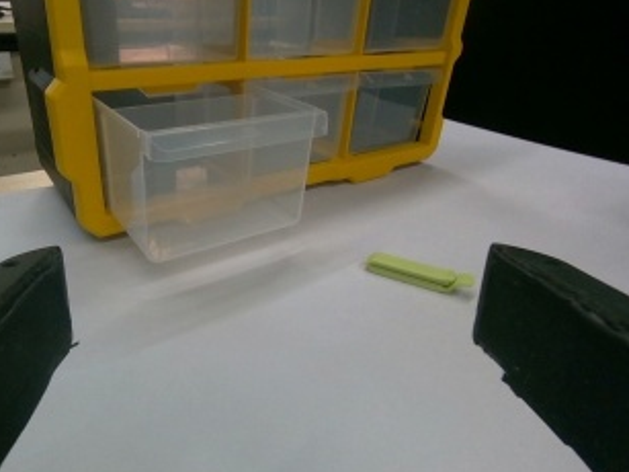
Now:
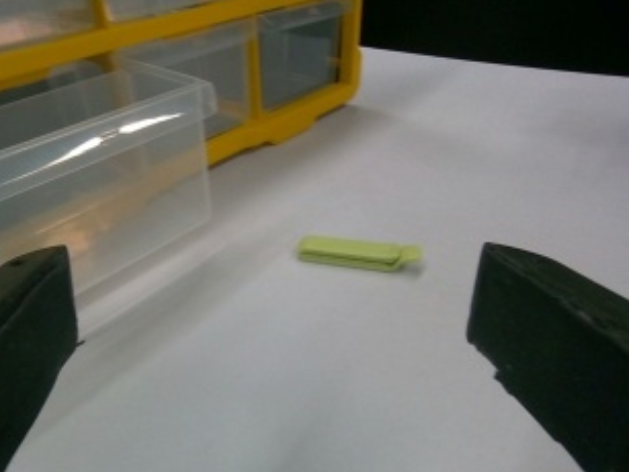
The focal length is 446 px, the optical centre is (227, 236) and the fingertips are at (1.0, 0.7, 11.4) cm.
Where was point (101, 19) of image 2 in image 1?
[243, 54]
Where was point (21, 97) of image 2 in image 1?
[166, 101]
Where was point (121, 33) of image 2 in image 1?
[254, 68]
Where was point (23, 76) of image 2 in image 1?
[176, 86]
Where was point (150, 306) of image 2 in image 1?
[233, 282]
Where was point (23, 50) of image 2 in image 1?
[180, 67]
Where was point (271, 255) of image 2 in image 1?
[342, 263]
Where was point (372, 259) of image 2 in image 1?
[430, 279]
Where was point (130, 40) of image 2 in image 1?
[259, 73]
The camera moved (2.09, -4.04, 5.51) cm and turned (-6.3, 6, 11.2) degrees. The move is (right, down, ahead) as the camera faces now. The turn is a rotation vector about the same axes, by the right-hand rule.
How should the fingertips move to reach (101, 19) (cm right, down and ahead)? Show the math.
In image 1: (243, 54)
Lens distortion: small
Without the rotation = (243, 54) rotated by (6.3, -6, -11.2) degrees = (153, -2)
Parallax in x = 153 - 101 = 52 px
Pixels from centre = 153 - 227 = -74 px
Depth = (focal length * move right - pixels from centre * move ahead) / parallax = (446 * 2.09 - (-74) * 5.51) / 52 = (932.14 - (-407.74)) / 52 = 1339.88 / 52 = 25.8 cm
Right of the camera = (x - centre x) * depth / focal length = (101 - 227) * 25.8 / 446 = -7.3 cm
Down from the camera = (y - centre y) * depth / focal length = (19 - 236) * 25.8 / 446 = -12.6 cm
Offset = (right, down, depth) - fingertips = (-7.3, -12.6, 25.8) - (1.0, 0.7, 11.4) = (-8.3, -13.3, 14.4) cm
Would closing now pinch that exact spot? no
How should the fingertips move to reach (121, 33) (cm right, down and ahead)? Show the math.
In image 1: (254, 68)
Lens distortion: small
Without the rotation = (254, 68) rotated by (6.3, -6, -11.2) degrees = (168, 11)
Parallax in x = 168 - 121 = 47 px
Pixels from centre = 168 - 227 = -59 px
Depth = (focal length * move right - pixels from centre * move ahead) / parallax = (446 * 2.09 - (-59) * 5.51) / 47 = (932.14 - (-325.09)) / 47 = 1257.23 / 47 = 26.7 cm
Right of the camera = (x - centre x) * depth / focal length = (121 - 227) * 26.7 / 446 = -6.3 cm
Down from the camera = (y - centre y) * depth / focal length = (33 - 236) * 26.7 / 446 = -12.2 cm
Offset = (right, down, depth) - fingertips = (-6.3, -12.2, 26.7) - (1.0, 0.7, 11.4) = (-7.3, -12.9, 15.3) cm
Would closing now pinch that exact spot? no
